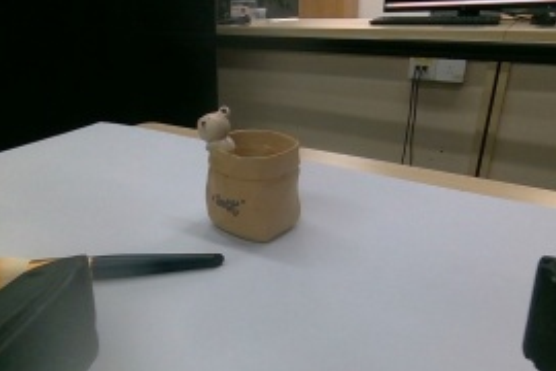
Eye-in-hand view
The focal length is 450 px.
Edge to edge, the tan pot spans 0.08 meters.
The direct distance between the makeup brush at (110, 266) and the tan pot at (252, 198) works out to 0.12 meters.
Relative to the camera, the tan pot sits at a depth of 0.36 meters.
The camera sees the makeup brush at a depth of 0.33 meters.
